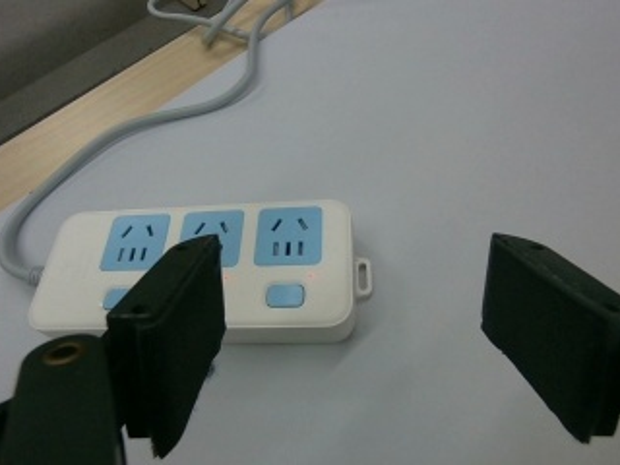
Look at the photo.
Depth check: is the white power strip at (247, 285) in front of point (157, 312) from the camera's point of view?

no

